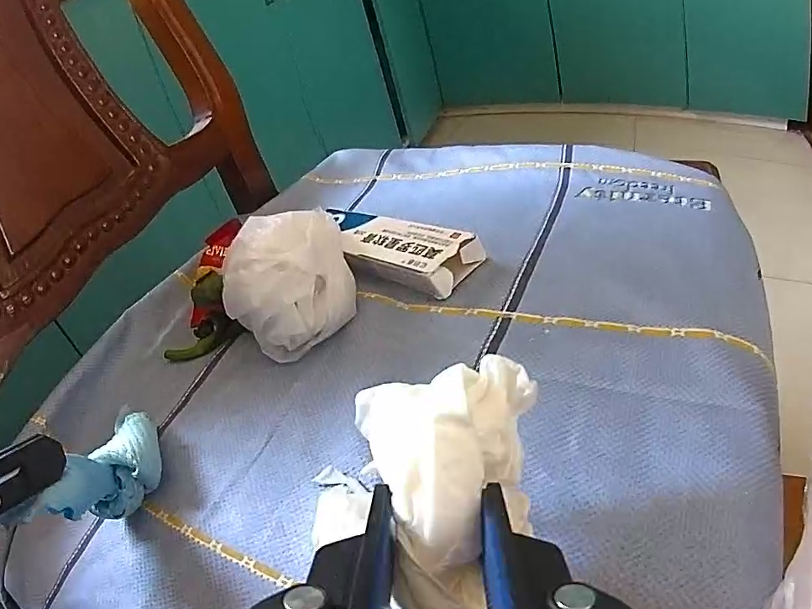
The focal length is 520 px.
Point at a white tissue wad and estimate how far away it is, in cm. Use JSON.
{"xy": [287, 274], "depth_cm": 24.2}
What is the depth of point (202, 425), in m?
0.255
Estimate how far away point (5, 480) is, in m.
0.130
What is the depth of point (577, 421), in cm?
20.4
